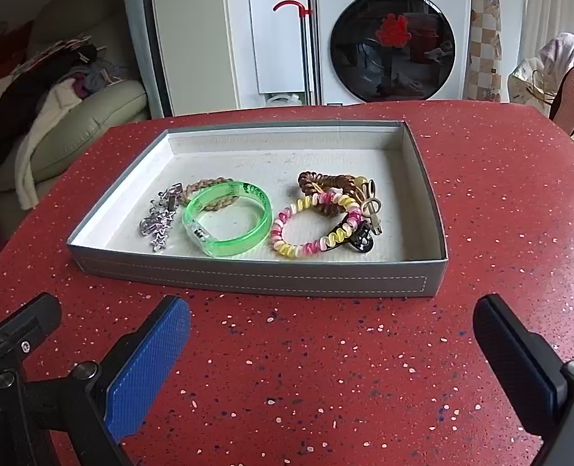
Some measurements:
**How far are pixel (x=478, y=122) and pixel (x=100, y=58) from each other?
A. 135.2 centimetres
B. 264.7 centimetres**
A.

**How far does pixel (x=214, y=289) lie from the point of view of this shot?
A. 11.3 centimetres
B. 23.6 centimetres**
B.

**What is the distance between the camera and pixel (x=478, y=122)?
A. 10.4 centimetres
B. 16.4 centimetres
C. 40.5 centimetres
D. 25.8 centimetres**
C.

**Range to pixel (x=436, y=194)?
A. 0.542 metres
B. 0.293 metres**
B.

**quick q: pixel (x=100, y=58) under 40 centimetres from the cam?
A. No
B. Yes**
A.

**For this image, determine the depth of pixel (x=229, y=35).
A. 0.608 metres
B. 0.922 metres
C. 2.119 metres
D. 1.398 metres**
B.

